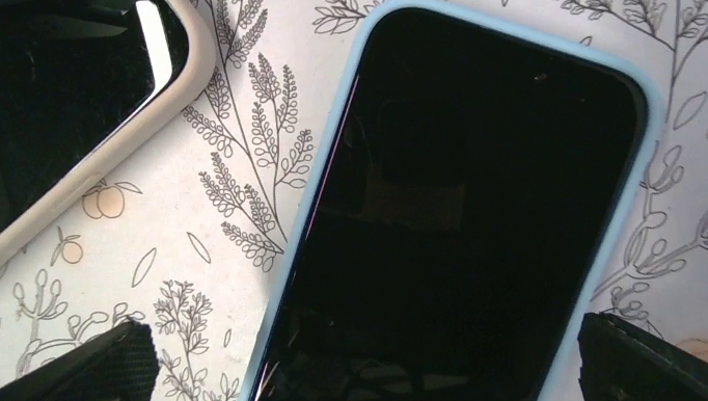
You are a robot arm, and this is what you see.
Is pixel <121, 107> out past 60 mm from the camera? yep
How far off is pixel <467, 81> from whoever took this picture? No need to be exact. 113 mm
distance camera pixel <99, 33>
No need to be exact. 115 mm
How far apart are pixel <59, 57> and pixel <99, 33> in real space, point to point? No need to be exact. 13 mm
